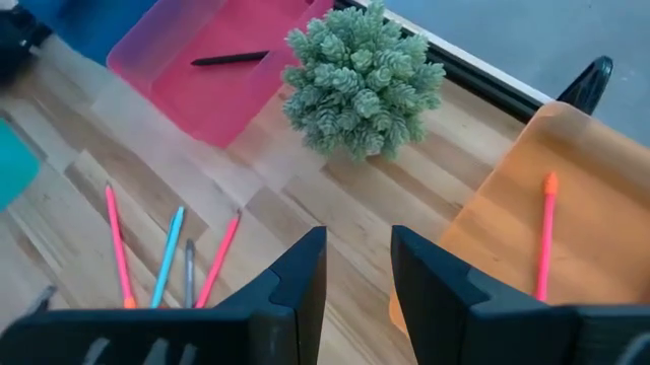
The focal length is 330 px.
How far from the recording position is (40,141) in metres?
0.480

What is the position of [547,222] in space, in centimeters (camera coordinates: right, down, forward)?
(22.0, 4.0, 33.1)

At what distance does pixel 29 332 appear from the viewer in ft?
0.113

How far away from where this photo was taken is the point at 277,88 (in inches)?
17.24

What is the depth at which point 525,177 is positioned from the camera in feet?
1.154

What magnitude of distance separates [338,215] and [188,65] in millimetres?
316

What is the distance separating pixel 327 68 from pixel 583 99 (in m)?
0.268

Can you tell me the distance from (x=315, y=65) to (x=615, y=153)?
0.296 meters

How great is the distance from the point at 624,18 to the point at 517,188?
4.696 ft

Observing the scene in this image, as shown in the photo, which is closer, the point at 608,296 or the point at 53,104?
the point at 608,296

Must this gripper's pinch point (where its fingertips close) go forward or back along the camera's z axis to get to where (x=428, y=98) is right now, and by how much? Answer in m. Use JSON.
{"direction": "forward", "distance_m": 0.193}

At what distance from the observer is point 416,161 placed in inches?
14.92

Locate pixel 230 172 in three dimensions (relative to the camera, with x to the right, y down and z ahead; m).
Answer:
(-0.128, -0.013, 0.416)

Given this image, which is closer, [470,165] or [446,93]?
[470,165]

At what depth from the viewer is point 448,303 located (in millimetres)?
66

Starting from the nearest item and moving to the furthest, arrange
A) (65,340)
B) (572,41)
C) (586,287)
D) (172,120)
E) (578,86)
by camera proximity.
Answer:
1. (65,340)
2. (586,287)
3. (578,86)
4. (172,120)
5. (572,41)

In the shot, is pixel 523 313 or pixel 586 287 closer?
pixel 523 313

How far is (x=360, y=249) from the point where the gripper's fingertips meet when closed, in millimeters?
261

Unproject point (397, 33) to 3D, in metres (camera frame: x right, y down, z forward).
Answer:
(0.059, -0.132, 0.289)

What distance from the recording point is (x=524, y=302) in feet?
0.197

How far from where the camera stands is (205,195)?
1.353 feet

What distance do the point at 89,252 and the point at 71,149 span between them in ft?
0.525

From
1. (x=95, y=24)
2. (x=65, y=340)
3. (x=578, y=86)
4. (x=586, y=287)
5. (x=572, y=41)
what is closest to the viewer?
(x=65, y=340)

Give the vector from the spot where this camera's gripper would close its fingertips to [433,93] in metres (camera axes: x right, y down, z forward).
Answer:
(0.085, -0.102, 0.198)

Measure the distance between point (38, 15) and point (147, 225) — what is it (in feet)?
1.152

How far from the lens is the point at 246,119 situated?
424mm

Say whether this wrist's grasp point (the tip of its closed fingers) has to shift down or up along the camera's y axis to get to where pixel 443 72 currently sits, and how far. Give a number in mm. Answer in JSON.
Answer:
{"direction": "up", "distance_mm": 115}
